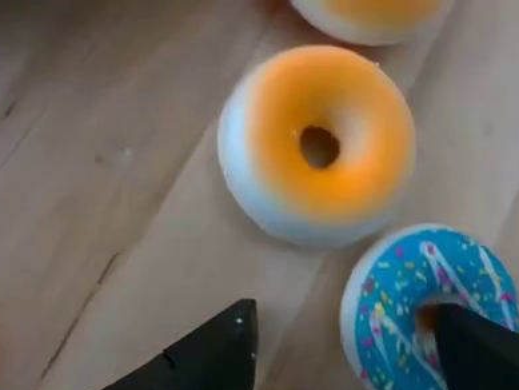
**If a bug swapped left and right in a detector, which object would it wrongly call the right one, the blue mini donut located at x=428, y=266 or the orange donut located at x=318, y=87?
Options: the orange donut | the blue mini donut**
the orange donut

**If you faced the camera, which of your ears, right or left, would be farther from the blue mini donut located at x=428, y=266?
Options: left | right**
right

